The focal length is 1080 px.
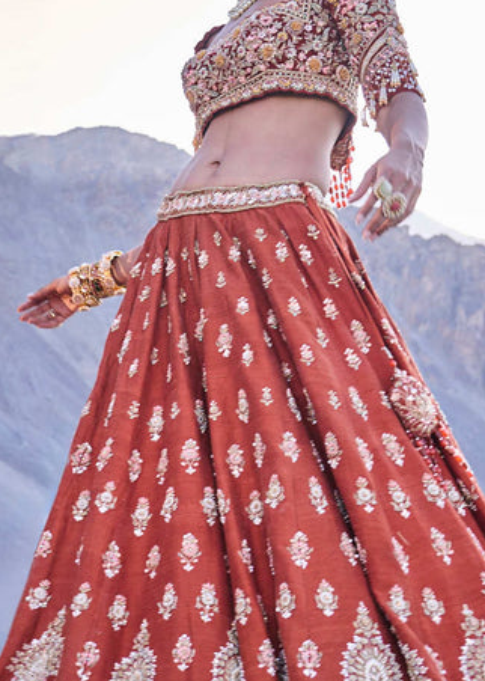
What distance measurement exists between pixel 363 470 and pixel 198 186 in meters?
0.85

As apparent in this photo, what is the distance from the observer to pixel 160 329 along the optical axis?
2.37 meters

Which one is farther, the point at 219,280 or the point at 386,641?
the point at 219,280

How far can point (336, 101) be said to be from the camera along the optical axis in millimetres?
2482

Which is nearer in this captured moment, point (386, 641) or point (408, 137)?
point (386, 641)

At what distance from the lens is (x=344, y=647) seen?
1.83 m

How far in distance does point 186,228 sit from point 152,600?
89cm

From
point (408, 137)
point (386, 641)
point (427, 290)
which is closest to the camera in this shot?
point (386, 641)

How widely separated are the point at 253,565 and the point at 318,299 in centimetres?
60

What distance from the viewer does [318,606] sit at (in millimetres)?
1866

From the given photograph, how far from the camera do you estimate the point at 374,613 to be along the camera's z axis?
6.15 feet

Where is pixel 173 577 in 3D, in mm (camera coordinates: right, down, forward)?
(-127, 438, 1981)

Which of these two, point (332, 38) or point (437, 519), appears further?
point (332, 38)

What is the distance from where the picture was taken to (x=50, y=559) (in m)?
2.15

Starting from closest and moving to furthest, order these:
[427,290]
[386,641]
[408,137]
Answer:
[386,641] < [408,137] < [427,290]

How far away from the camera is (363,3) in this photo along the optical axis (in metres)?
2.42

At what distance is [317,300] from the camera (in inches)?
89.5

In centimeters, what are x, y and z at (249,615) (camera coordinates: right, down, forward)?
(1, 49, 189)

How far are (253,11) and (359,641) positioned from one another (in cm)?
150

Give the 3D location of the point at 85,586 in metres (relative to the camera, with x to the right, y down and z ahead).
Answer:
(-0.30, 0.47, 2.03)

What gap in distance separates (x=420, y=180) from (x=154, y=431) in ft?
2.44

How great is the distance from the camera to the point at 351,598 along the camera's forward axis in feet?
6.16

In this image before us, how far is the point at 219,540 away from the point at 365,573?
0.29 m
